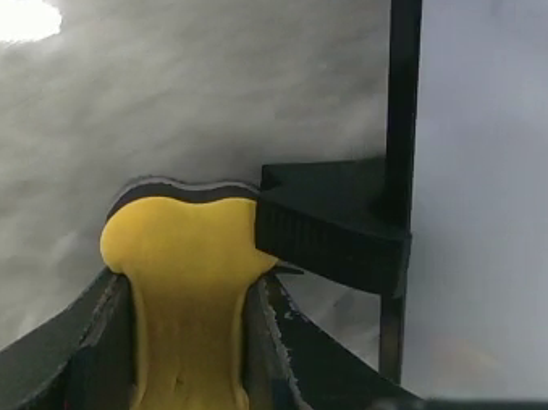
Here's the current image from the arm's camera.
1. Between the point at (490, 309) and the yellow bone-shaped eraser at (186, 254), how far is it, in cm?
8.8
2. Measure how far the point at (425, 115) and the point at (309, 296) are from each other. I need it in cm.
5.3
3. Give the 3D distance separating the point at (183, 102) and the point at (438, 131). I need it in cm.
5.7
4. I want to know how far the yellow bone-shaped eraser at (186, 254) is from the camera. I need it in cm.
12.6
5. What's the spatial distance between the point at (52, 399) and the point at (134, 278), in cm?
5.7
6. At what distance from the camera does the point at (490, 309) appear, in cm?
17.1
